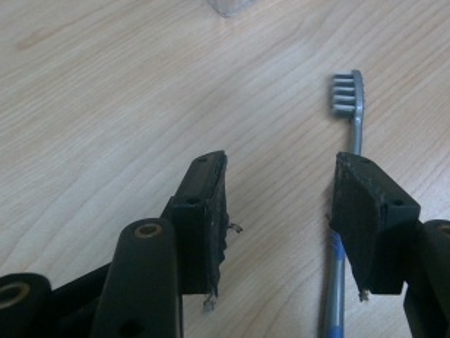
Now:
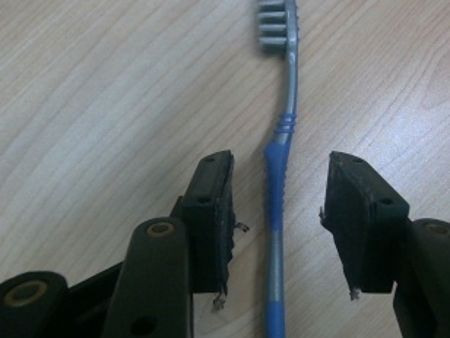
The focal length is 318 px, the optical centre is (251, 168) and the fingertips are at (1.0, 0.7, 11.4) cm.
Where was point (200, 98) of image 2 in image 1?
[281, 146]
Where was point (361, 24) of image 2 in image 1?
[411, 102]
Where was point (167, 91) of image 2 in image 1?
[255, 138]
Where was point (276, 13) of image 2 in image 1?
[348, 88]
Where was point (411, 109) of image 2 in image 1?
out of view
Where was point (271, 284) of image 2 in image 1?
[332, 311]
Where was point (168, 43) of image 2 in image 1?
[259, 103]
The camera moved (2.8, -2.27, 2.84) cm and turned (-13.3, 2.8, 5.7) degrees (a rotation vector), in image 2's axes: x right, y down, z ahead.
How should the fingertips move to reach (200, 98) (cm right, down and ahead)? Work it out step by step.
Match in image 1: (281, 146)
Lens distortion: small
With the camera's turn undone = (281, 146) rotated by (13.3, -2.8, -5.7) degrees = (260, 67)
Shift in x = 260 − 200 = 60 px
Pixels from centre = 260 − 251 = 9 px
Depth = (focal length × move right − pixels from centre × move ahead) / shift = (318 × 2.8 − 9 × 2.84) / 60 = (890.4 − 25.56) / 60 = 864.84 / 60 = 14.4 cm
Right of the camera = (x − centre x) × depth / focal length = (200 − 251) × 14.4 / 318 = -2.3 cm
Down from the camera = (y − centre y) × depth / focal length = (98 − 168) × 14.4 / 318 = -3.2 cm
Offset = (right, down, depth) − fingertips = (-2.3, -3.2, 14.4) − (1.0, 0.7, 11.4) = (-3.3, -3.9, 3.0) cm
Between the fingers? no
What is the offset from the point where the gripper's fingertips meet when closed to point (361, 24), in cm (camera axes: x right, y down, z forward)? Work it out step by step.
Match in image 1: (411, 102)
Lens distortion: small
With the camera's turn undone = (411, 102) rotated by (13.3, -2.8, -5.7) degrees = (393, 6)
Shift in x = 393 − 361 = 32 px
Pixels from centre = 393 − 251 = 142 px
Depth = (focal length × move right − pixels from centre × move ahead) / shift = (318 × 2.8 − 142 × 2.84) / 32 = (890.4 − 403.28) / 32 = 487.12 / 32 = 15.2 cm
Right of the camera = (x − centre x) × depth / focal length = (361 − 251) × 15.2 / 318 = 5.3 cm
Down from the camera = (y − centre y) × depth / focal length = (24 − 168) × 15.2 / 318 = -6.9 cm
Offset = (right, down, depth) − fingertips = (5.3, -6.9, 15.2) − (1.0, 0.7, 11.4) = (4.3, -7.6, 3.8) cm
Between the fingers? no
